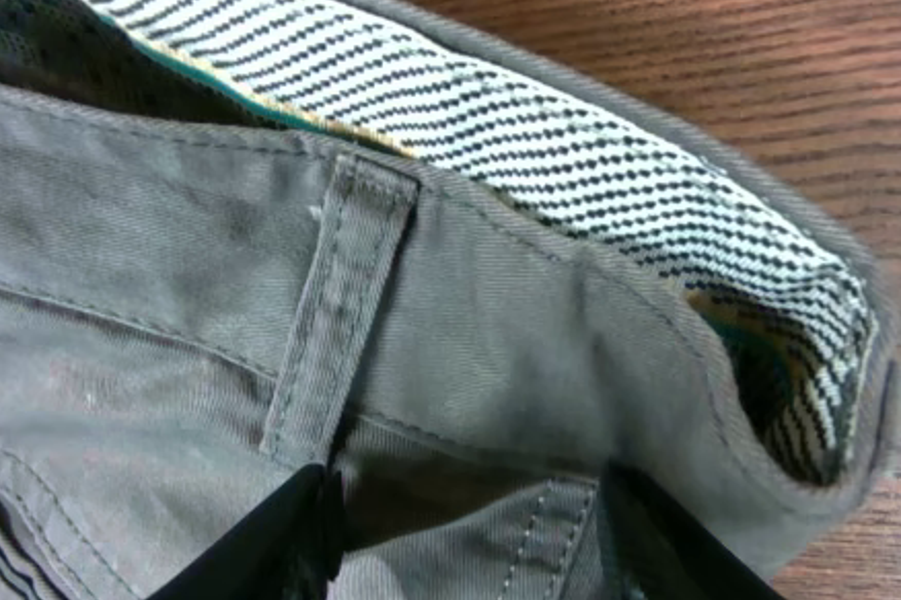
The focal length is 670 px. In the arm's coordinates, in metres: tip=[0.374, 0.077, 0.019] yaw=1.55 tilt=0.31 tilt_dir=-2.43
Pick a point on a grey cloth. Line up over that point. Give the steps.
Grey cloth: at (155, 309)
Going straight down, the gripper lands at: (496, 433)
Offset right in the image ~ -0.068 m
Offset up in the image ~ 0.016 m
Image right, in the arm's axes = (cos(yaw), sin(yaw)) = (cos(1.55), sin(1.55)) = (0.021, 1.000)
Image up, in the arm's axes = (-sin(yaw), cos(yaw)) = (-1.000, 0.021)
Move = offset right * image right + offset up * image up = -0.068 * (0.021, 1.000) + 0.016 * (-1.000, 0.021) = (-0.017, -0.068) m
New position = tip + move = (0.374, 0.077) + (-0.017, -0.068) = (0.357, 0.009) m
Distance to move = sqrt((-0.017)**2 + (-0.068)**2) = 0.070 m
Already lined up (within 0.02 m)? 0.070 >= 0.02, so no
